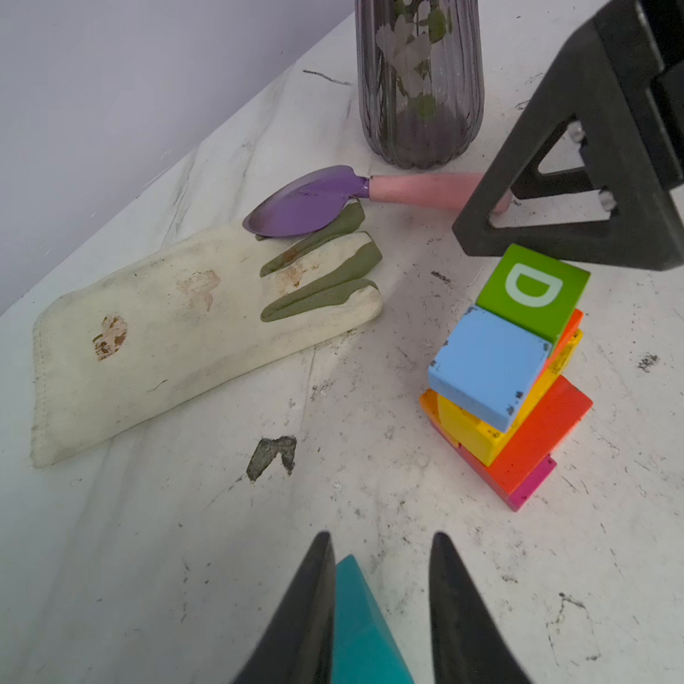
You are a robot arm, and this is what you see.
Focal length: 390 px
Query: Trimming the picture from its left side, which would disappear sooner: the teal block at (362,633) or the tower at (490,363)?
Result: the teal block
Query: If a cursor moved straight across the picture from right to left, would it pass the teal block at (362,633) before the tower at (490,363)?
Result: no
